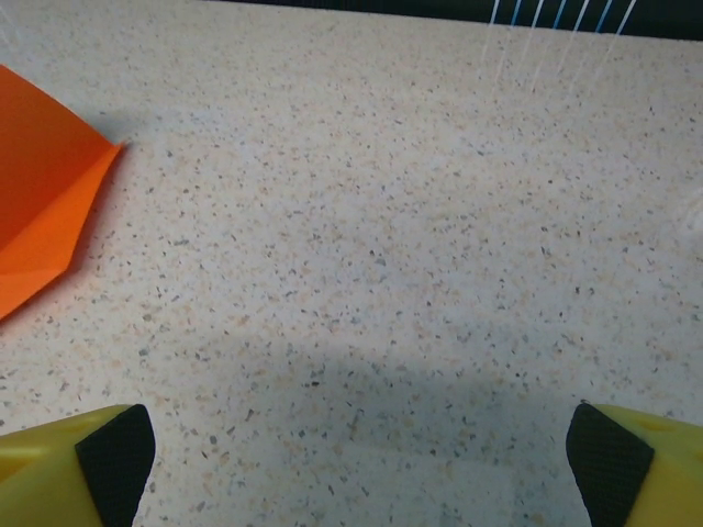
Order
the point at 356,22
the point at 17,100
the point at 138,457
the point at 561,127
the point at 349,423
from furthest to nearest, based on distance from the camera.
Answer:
the point at 356,22 > the point at 561,127 > the point at 17,100 > the point at 349,423 > the point at 138,457

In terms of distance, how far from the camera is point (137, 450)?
89mm

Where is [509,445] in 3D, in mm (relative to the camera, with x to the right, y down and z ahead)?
(59, 67, 161)

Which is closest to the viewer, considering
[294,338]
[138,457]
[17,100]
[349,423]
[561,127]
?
[138,457]

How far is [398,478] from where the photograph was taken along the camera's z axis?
0.505 ft

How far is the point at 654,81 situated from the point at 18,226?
429mm

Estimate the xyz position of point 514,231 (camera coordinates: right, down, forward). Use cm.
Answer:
(8.6, -2.0, 22.7)

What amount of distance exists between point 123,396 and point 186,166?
0.461 feet

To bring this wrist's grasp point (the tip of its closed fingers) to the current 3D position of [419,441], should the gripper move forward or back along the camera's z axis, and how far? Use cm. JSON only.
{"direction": "forward", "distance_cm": 6.9}

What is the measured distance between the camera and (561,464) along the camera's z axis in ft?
0.515

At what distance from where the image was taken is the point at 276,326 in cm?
19.0

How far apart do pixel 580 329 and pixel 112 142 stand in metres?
0.285

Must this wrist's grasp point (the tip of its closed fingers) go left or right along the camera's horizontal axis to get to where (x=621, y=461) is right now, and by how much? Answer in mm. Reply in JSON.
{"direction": "right", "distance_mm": 46}

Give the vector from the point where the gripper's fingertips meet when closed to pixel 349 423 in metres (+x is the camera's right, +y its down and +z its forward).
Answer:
(-0.003, 0.025, 0.072)

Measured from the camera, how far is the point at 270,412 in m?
0.168

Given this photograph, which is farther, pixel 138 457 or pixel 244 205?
pixel 244 205

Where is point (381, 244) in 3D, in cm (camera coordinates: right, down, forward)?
(1.5, -1.2, 22.0)

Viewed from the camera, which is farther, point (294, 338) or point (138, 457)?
point (294, 338)

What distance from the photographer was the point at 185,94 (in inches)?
11.82

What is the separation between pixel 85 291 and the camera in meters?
0.200

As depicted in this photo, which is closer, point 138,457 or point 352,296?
point 138,457

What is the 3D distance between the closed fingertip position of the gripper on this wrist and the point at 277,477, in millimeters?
78

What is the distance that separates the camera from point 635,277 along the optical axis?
0.210 meters

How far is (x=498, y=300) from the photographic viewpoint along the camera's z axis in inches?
7.90

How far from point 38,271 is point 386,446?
173 millimetres

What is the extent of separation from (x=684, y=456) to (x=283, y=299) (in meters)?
0.158

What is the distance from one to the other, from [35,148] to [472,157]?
242 millimetres
